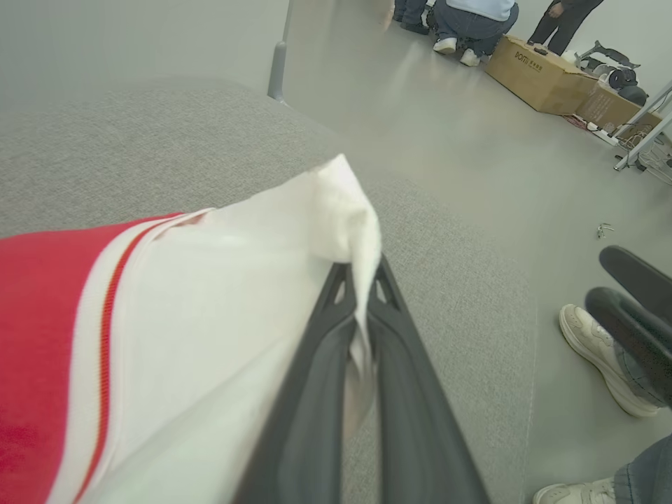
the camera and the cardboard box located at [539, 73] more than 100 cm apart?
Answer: Yes
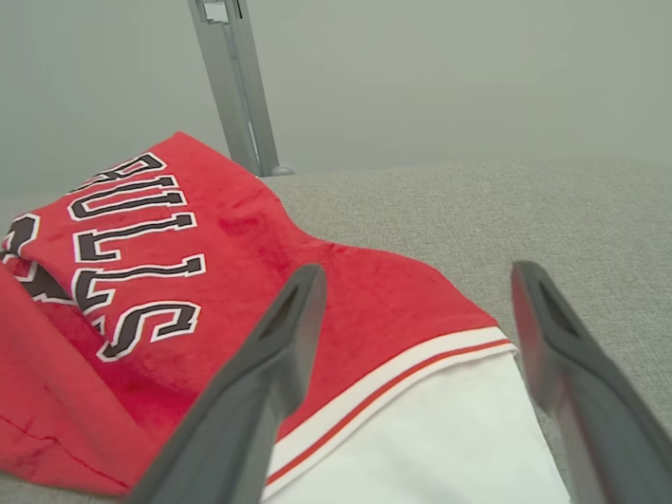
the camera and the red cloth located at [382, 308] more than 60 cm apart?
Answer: No
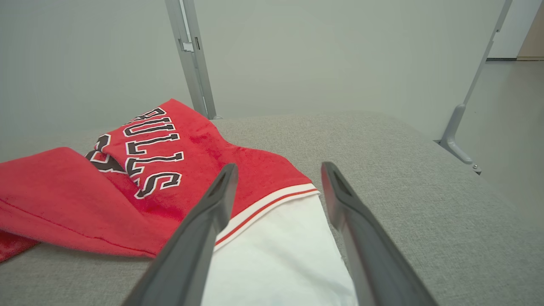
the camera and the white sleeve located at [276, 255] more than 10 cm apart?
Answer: Yes
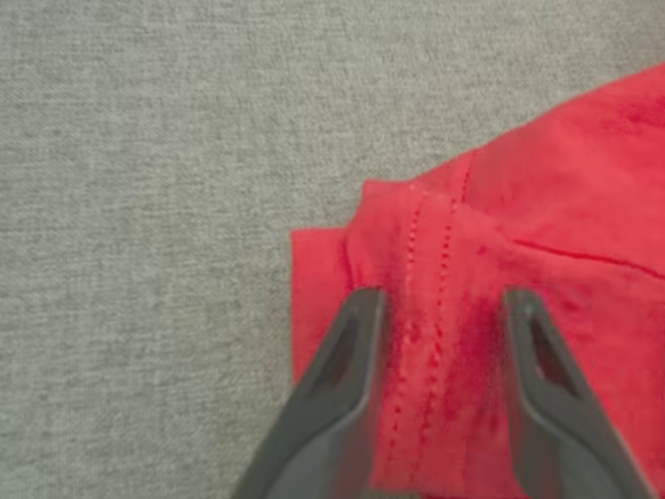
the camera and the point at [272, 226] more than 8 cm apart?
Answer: Yes
